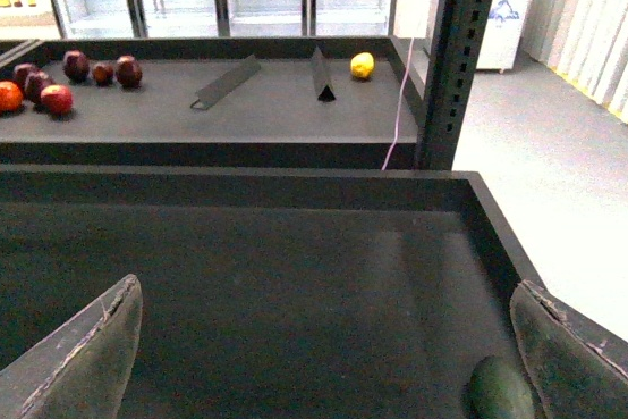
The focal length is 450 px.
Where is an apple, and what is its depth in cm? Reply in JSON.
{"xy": [56, 97], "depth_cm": 117.3}
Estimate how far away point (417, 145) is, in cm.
84.0
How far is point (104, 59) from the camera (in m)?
1.570
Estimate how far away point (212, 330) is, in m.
0.591
